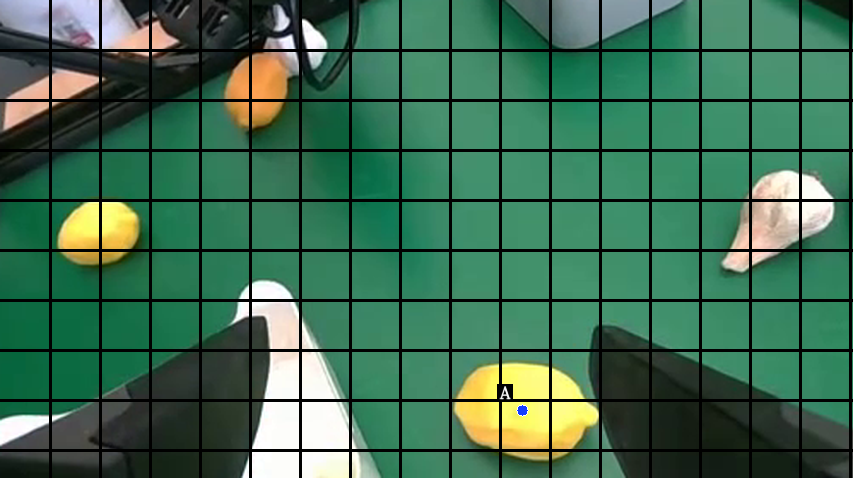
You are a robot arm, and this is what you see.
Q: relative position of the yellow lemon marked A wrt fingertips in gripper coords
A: 2.2 inches to the right, 4.5 inches down, 5.1 inches forward
